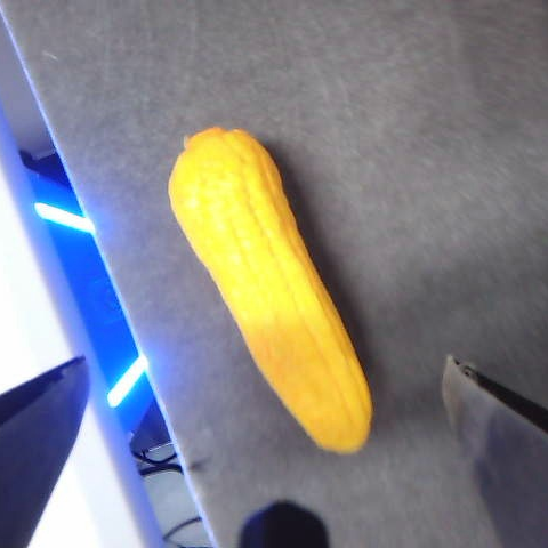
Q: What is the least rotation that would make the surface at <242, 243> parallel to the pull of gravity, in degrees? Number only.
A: 85
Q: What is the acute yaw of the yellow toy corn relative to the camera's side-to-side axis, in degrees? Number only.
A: 64
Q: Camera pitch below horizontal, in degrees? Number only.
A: 86
